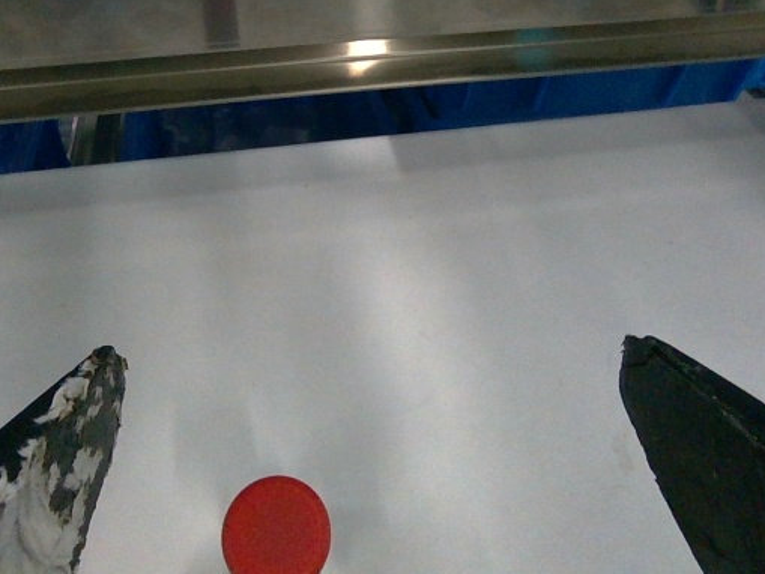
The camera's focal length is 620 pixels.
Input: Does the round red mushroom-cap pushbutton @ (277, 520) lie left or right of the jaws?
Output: left
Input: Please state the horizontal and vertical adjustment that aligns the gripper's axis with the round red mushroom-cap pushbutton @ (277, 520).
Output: left 26 millimetres, down 122 millimetres
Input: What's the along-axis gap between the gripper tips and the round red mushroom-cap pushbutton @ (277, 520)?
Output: 53 millimetres
